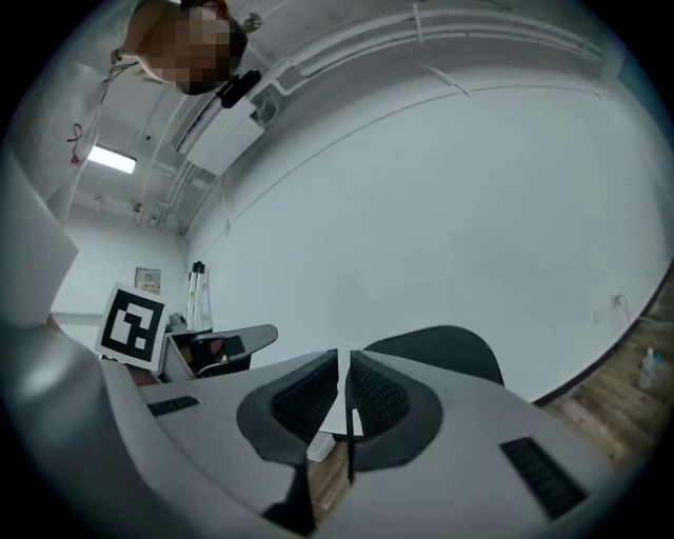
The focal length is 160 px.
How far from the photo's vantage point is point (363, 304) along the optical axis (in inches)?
33.11

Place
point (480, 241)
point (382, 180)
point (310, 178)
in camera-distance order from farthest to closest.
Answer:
point (310, 178)
point (382, 180)
point (480, 241)

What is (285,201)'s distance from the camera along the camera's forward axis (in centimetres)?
121.7

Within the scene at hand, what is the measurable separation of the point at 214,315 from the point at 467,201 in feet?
8.096

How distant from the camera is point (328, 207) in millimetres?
1023

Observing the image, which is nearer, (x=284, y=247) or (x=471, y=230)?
(x=471, y=230)

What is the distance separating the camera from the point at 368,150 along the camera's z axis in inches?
37.42

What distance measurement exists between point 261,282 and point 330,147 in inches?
48.28

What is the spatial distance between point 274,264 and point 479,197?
4.565 feet

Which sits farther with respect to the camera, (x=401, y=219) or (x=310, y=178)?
(x=310, y=178)

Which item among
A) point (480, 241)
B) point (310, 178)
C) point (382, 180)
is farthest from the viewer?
point (310, 178)

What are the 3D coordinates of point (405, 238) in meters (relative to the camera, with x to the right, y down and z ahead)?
(0.354, -0.160, 0.787)

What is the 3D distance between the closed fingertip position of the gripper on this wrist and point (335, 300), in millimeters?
821

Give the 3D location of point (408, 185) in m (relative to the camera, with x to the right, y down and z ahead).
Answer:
(0.400, -0.478, 0.810)

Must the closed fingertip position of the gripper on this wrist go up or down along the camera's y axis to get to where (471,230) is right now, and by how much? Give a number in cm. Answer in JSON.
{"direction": "up", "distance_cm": 24.8}

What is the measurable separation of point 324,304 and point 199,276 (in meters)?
1.798

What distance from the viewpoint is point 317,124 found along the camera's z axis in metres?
1.221

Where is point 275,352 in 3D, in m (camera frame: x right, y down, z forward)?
(-0.474, 0.628, 1.076)

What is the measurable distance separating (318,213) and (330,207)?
0.092 metres

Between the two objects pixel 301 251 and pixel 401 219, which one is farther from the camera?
pixel 301 251

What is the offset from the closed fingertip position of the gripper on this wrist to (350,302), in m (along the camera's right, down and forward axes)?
(0.073, 0.136, 0.770)

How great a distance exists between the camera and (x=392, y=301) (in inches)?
30.72

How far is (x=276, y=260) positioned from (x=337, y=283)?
1.796ft

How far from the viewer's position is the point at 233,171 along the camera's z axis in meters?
1.794

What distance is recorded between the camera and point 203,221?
200.9cm

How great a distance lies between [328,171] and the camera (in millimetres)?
1071

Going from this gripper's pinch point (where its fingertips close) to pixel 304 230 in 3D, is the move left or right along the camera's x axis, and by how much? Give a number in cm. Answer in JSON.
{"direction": "left", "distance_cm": 22.7}
